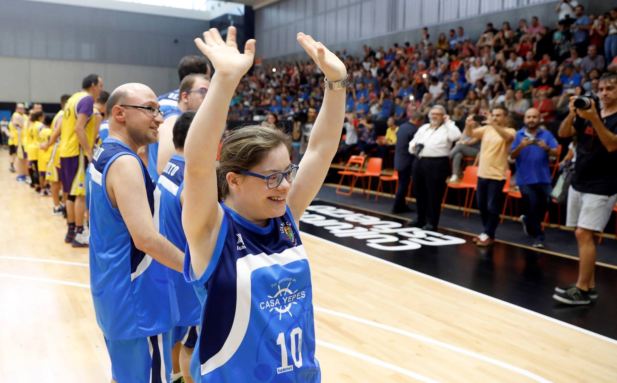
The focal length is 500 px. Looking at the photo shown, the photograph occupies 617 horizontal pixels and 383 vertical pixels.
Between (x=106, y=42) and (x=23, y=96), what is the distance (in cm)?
457

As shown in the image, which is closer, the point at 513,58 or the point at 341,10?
the point at 513,58

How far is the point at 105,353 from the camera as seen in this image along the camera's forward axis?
3.21m

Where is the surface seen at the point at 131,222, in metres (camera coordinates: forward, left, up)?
(1.76, 0.63, -0.11)

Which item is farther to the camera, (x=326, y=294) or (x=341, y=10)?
(x=341, y=10)

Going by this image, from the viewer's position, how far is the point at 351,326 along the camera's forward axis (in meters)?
3.67

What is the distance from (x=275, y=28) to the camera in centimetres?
2255

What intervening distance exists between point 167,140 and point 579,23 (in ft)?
32.9

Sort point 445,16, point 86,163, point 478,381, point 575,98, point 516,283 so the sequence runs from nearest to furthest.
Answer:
point 478,381
point 575,98
point 516,283
point 86,163
point 445,16

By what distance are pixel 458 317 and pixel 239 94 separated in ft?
66.1

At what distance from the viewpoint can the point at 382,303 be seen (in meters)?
4.17

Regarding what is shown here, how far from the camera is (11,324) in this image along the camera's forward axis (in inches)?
143

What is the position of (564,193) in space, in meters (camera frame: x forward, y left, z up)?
(5.56, -2.86, -0.02)

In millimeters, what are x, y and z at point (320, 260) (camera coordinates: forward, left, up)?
(5449, -133, -757)

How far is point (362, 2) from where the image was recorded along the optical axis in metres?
17.5

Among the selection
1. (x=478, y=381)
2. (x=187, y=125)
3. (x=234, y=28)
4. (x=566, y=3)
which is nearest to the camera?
(x=234, y=28)

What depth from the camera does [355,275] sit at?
492 centimetres

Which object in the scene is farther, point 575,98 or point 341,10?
point 341,10

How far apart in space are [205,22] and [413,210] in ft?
67.6

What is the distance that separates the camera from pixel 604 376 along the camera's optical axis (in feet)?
9.77

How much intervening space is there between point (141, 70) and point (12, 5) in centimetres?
601

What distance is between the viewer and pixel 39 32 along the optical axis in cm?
2288

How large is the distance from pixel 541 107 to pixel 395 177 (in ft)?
9.26
